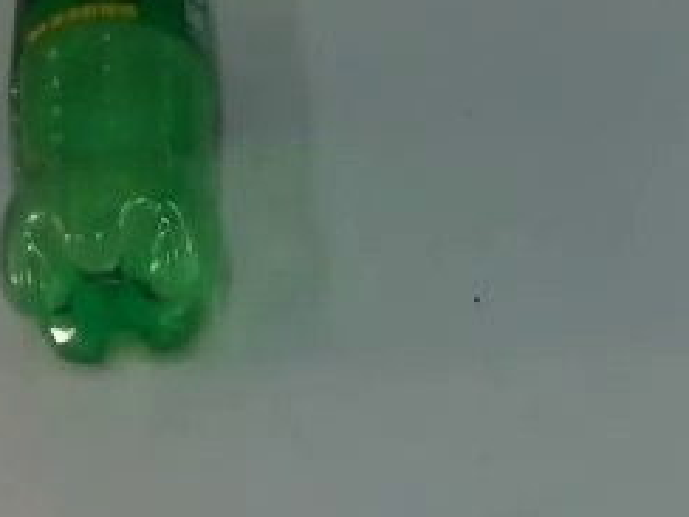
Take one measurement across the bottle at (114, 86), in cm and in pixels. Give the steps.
Actual size ≈ 6.1 cm
Endpoints: (12, 86), (216, 86)
Size in the image = 216 − 12 = 204 px
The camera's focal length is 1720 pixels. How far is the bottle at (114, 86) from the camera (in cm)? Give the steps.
Distance from the camera = focal length × actual size / size in the image = 1720 × 6.1 / 204 = 51.4 cm
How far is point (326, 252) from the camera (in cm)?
54.4
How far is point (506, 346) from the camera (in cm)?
51.5
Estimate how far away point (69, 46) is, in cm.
52.9
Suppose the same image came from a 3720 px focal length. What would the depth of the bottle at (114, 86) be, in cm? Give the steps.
Distance from the camera = focal length × actual size / size in the image = 3720 × 6.1 / 204 = 111.2 cm
